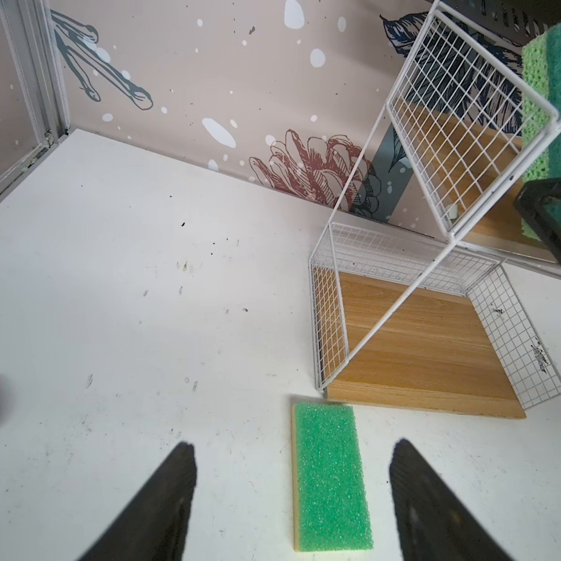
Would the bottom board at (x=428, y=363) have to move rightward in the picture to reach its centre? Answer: no
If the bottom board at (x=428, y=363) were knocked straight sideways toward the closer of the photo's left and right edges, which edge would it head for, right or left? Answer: right
